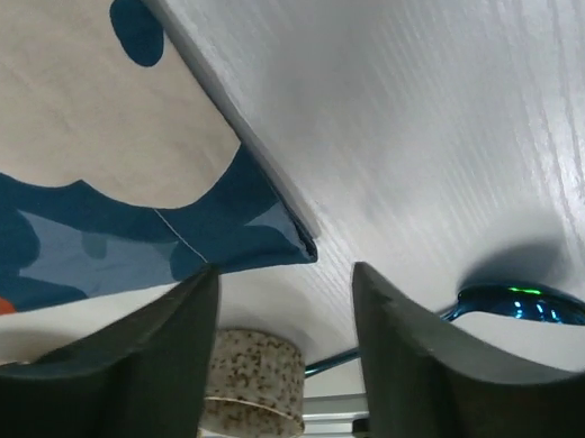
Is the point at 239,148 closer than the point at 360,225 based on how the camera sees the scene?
Yes

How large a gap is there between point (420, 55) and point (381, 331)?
0.226ft

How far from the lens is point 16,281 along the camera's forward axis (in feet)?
0.744

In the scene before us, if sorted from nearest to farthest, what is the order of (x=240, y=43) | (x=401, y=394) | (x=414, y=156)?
(x=401, y=394)
(x=240, y=43)
(x=414, y=156)

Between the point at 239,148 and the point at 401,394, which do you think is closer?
the point at 401,394

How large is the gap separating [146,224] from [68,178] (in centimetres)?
3.3

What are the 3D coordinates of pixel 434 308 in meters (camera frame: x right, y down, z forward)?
(0.065, 0.041, 0.201)

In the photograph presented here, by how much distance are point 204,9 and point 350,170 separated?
65mm

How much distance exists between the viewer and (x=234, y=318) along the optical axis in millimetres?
231

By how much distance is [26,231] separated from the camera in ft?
0.629

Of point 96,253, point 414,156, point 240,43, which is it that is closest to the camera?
point 240,43

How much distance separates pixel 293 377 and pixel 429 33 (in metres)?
0.187

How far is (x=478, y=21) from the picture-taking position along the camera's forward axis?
10.2 cm

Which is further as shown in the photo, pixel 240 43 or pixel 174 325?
pixel 240 43

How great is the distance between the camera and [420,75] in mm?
114

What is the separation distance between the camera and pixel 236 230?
0.173 meters

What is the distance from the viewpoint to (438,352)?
0.076 meters

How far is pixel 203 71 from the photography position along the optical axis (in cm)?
12.1

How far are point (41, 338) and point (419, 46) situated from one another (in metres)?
0.287

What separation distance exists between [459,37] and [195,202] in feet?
0.338

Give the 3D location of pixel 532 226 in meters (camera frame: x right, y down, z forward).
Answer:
(0.084, 0.003, 0.153)

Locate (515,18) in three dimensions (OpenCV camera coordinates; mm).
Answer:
(52, -47, 100)

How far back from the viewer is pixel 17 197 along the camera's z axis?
0.570 ft
